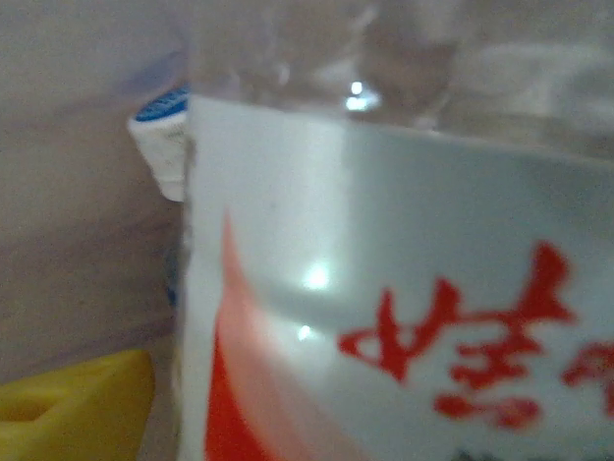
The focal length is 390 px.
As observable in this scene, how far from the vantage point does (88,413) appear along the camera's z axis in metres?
0.069

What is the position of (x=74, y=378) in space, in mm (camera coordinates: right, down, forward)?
(-46, 29, 75)

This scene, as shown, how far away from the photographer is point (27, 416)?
7.3cm

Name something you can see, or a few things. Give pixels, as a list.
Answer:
- bottle (408, 292)

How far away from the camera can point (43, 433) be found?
5.9 cm

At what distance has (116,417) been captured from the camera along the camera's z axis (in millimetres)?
78

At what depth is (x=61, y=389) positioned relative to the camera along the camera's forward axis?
72 millimetres

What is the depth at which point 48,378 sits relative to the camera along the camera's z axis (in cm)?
7.6

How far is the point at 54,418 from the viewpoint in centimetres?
6.2

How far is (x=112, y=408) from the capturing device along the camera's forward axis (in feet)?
0.252
